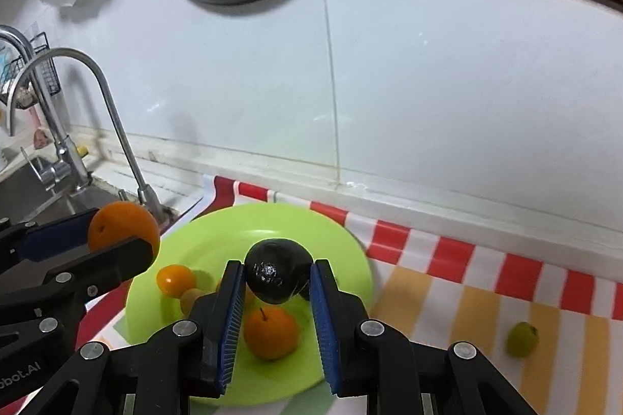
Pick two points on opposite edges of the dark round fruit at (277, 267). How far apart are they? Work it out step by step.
True size ≈ 2.5 cm
Endpoints: (260, 241), (295, 294)
Apparent size = √((295 − 260)² + (294 − 241)²) = 64 px
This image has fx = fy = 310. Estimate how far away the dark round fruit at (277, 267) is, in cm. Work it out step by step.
Depth = focal length × true size / apparent size = 310 × 2.5 / 64 = 12.1 cm
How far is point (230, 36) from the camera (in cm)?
28.8
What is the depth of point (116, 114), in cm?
30.9
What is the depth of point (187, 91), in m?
0.367
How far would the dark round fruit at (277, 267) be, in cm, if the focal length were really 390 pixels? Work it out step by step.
Depth = focal length × true size / apparent size = 390 × 2.5 / 64 = 15.2 cm
